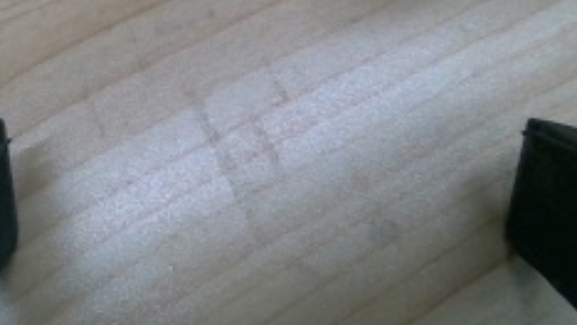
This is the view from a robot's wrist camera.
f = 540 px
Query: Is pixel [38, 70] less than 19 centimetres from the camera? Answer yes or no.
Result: yes
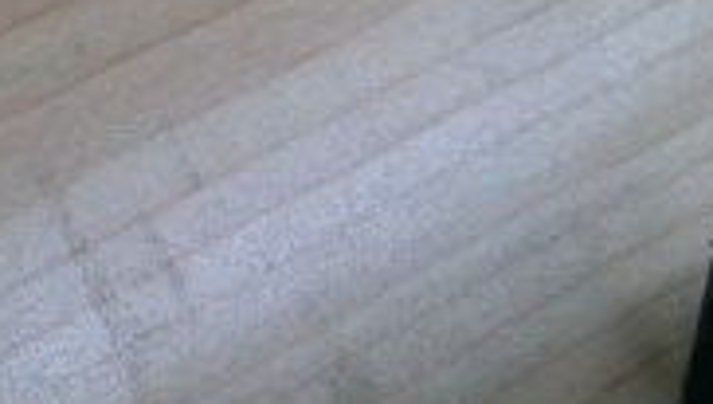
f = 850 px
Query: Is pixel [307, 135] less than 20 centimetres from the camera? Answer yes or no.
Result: yes
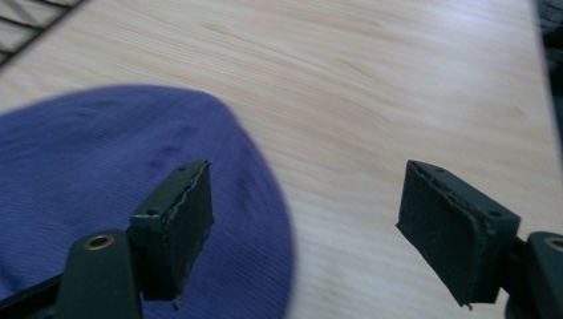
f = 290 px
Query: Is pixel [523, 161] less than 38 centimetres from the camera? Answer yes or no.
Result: yes
